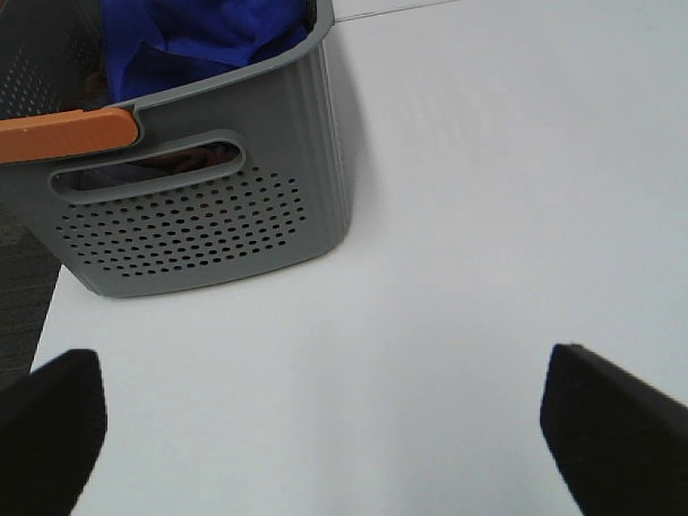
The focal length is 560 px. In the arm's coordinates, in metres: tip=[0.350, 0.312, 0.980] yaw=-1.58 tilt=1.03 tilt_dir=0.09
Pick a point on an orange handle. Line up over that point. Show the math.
Orange handle: at (54, 134)
Where the gripper would land: below the picture
Offset right in the picture ≈ -0.158 m
Offset up in the picture ≈ 0.187 m
Picture right, in the arm's axes = (cos(yaw), sin(yaw)) = (cos(-1.58), sin(-1.58)) = (-0.009, -1.000)
Picture up, in the arm's axes = (-sin(yaw), cos(yaw)) = (1.000, -0.009)
Move = offset right · picture right + offset up · picture up = -0.158 · (-0.009, -1.000) + 0.187 · (1.000, -0.009) = (0.188, 0.156) m
Target = tip + move = (0.350, 0.312) + (0.188, 0.156) = (0.538, 0.468) m
Distance to move = √(0.188² + 0.156²) = 0.244 m
Lined up before moving (within 0.02 m)? 0.244 ≥ 0.02, so no
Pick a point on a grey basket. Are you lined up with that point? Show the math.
Grey basket: at (189, 230)
Where the gripper would land: below the picture
Offset right in the picture ≈ -0.121 m
Offset up in the picture ≈ 0.201 m
Picture right, in the arm's axes = (cos(yaw), sin(yaw)) = (cos(-1.58), sin(-1.58)) = (-0.009, -1.000)
Picture up, in the arm's axes = (-sin(yaw), cos(yaw)) = (1.000, -0.009)
Move = offset right · picture right + offset up · picture up = -0.121 · (-0.009, -1.000) + 0.201 · (1.000, -0.009) = (0.202, 0.119) m
Target = tip + move = (0.350, 0.312) + (0.202, 0.119) = (0.552, 0.431) m
Distance to move = √(0.202² + 0.119²) = 0.234 m
Lined up (within 0.02 m)? 0.234 ≥ 0.02, so no
